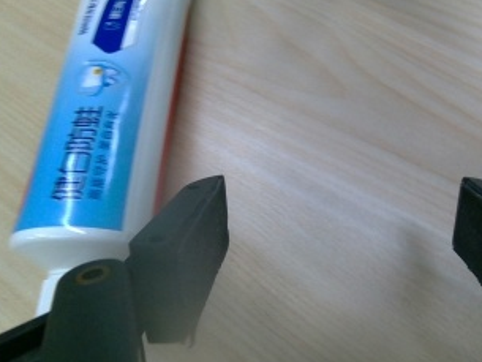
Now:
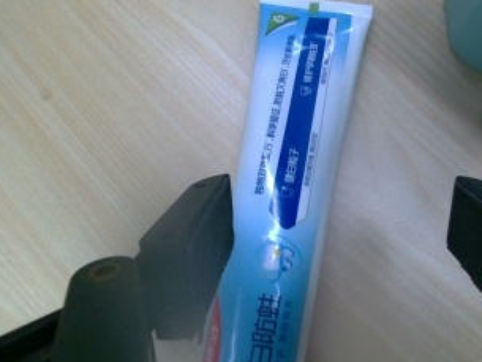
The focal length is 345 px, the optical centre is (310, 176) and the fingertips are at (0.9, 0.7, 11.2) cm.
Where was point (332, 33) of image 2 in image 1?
out of view
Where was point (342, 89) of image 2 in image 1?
out of view
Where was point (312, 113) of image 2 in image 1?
out of view
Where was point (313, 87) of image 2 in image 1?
out of view
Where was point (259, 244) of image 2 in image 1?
[80, 68]
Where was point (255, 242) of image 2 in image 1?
[75, 68]
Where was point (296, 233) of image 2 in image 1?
[123, 57]
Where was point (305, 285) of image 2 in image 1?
[138, 103]
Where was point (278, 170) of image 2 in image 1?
[104, 11]
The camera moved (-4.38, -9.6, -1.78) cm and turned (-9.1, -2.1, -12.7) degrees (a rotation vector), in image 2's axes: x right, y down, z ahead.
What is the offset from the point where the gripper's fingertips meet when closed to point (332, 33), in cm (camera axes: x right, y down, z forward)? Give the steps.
Match in image 1: out of view, so can't triangulate
Depth ≈ 16.7 cm
Right of the camera = (x - centre x) · depth / focal length = (332 - 310) · 16.7 / 345 = 1.1 cm
Down from the camera = (y - centre y) · depth / focal length = (33 - 176) · 16.7 / 345 = -6.9 cm
Offset = (right, down, depth) - fingertips = (1.1, -6.9, 16.7) - (0.9, 0.7, 11.2) = (0.2, -7.6, 5.5) cm
Is that point where the fingertips would close? no
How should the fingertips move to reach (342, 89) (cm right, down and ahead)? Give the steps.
Match in image 1: out of view, so can't triangulate
Depth ≈ 15.7 cm
Right of the camera = (x - centre x) · depth / focal length = (342 - 310) · 15.7 / 345 = 1.5 cm
Down from the camera = (y - centre y) · depth / focal length = (89 - 176) · 15.7 / 345 = -4.0 cm
Offset = (right, down, depth) - fingertips = (1.5, -4.0, 15.7) - (0.9, 0.7, 11.2) = (0.6, -4.7, 4.5) cm
Is that point where the fingertips would close? no
